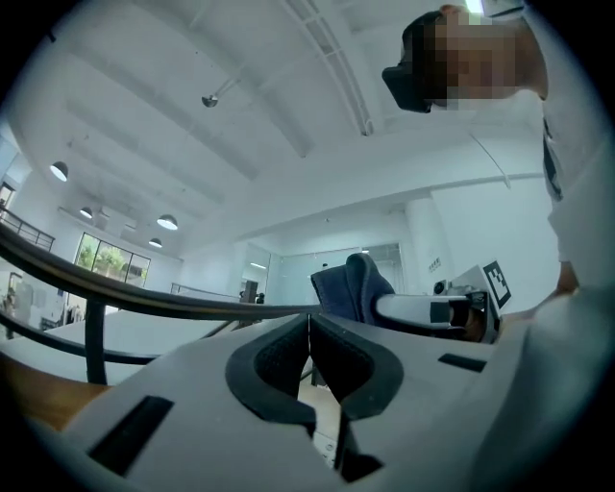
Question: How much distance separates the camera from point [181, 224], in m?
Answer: 4.457 meters

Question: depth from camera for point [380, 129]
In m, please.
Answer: 2.045 meters

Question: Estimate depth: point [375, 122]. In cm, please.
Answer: 194.3 centimeters

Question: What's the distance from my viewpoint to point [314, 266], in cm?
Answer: 451.1 centimeters

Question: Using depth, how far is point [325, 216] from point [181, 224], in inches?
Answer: 219.5 inches

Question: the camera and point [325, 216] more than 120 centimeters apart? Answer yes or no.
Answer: yes

